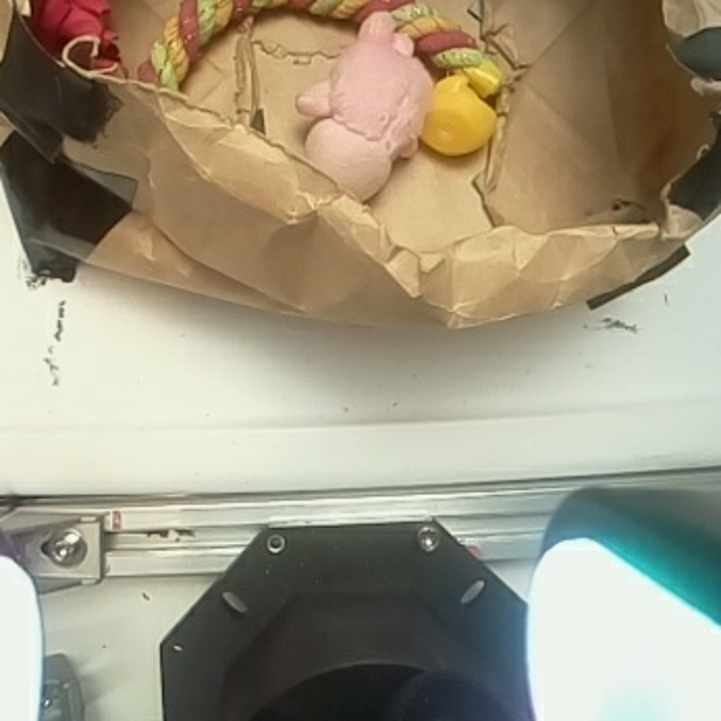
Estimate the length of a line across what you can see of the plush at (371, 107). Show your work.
Actual size ~ 4.5 cm
Edge pixels: (331, 73), (416, 146)
Size in pixels = sqrt((416 - 331)**2 + (146 - 73)**2) = 112 px
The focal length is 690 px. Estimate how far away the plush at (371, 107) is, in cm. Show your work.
Depth = focal length * actual size / size in pixels = 690 * 4.5 / 112 = 27.7 cm
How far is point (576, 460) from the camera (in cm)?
28.4
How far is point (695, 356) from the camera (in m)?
0.287
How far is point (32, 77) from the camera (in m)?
0.200
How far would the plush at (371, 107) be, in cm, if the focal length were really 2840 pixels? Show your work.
Depth = focal length * actual size / size in pixels = 2840 * 4.5 / 112 = 114.1 cm
